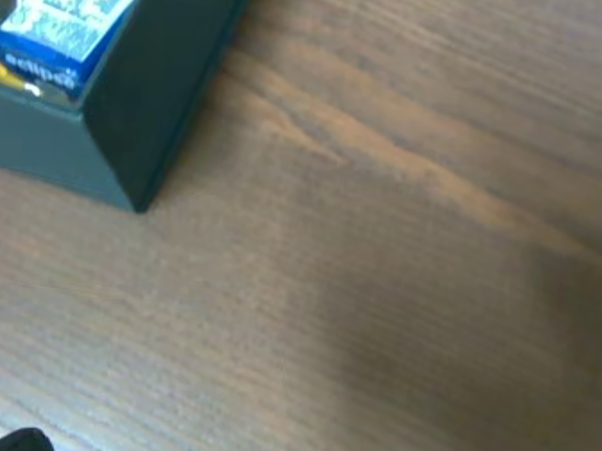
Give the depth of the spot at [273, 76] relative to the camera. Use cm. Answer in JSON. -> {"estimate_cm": 27.9}
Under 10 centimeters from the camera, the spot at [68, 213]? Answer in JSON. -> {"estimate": false}
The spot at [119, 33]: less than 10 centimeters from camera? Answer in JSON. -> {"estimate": false}
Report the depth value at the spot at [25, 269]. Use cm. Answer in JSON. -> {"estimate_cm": 24.1}
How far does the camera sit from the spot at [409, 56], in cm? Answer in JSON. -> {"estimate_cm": 28.6}
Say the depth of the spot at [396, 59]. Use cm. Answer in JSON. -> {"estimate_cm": 28.5}
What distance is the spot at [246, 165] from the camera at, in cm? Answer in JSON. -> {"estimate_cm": 26.1}
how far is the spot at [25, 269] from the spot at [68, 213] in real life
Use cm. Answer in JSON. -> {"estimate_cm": 2.8}
